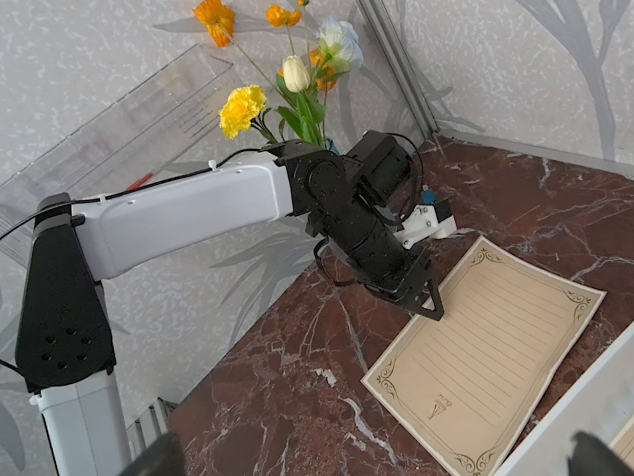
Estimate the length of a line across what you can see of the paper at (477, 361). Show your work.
Real span ≈ 25.3 cm
Edge pixels: (417, 438), (548, 273)
Span in pixels = √((548 − 417)² + (438 − 273)²) = 211 px
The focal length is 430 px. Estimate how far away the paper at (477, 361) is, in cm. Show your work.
Distance = focal length × real span / span in pixels = 430 × 25.3 / 211 = 51.6 cm
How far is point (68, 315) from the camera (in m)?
0.317
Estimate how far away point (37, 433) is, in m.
0.677
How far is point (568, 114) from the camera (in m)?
0.671
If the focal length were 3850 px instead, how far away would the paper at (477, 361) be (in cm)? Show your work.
Distance = focal length × real span / span in pixels = 3850 × 25.3 / 211 = 461.6 cm
